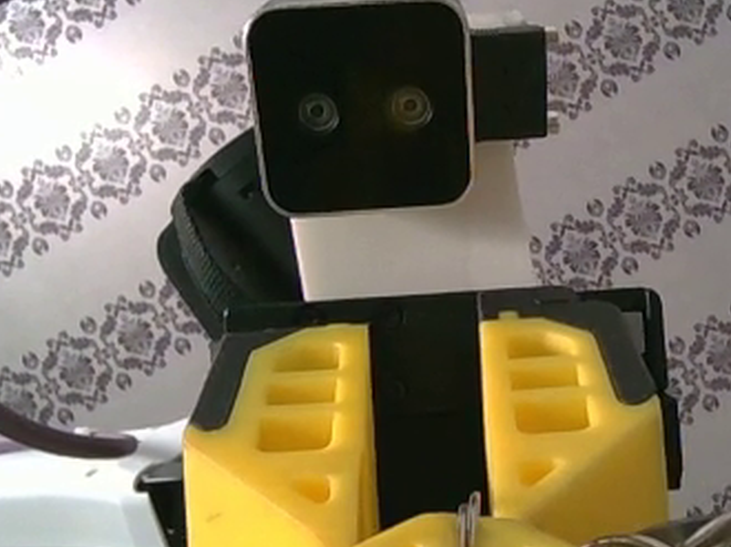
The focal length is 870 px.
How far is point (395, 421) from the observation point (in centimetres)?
17.9

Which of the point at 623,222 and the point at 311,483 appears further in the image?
the point at 623,222

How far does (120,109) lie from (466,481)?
63.5cm

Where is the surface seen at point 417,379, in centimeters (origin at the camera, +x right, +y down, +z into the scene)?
(1.1, 2.1, 17.7)

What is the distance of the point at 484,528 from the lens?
0.284 feet

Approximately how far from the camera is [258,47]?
17.0cm

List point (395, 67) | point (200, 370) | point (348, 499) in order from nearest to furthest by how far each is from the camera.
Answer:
point (348, 499) → point (395, 67) → point (200, 370)

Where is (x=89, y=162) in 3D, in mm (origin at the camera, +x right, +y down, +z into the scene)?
(-228, -93, 755)

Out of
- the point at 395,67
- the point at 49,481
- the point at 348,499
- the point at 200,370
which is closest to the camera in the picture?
the point at 348,499

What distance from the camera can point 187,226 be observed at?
26.3cm

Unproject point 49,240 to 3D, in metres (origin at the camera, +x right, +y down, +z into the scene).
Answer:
(-0.263, -0.029, 0.766)

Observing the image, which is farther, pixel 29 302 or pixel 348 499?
pixel 29 302

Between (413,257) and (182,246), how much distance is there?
105 mm

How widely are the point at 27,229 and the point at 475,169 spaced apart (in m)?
0.656

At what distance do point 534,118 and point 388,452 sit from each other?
0.244 feet

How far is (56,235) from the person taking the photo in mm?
765

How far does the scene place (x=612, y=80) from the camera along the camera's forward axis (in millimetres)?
695

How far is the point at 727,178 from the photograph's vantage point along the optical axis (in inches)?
27.19

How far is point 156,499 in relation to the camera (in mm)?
316

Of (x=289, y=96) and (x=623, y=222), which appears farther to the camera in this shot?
(x=623, y=222)

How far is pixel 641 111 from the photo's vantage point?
69.4cm

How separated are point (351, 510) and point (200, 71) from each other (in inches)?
26.34

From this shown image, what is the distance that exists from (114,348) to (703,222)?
0.507 meters
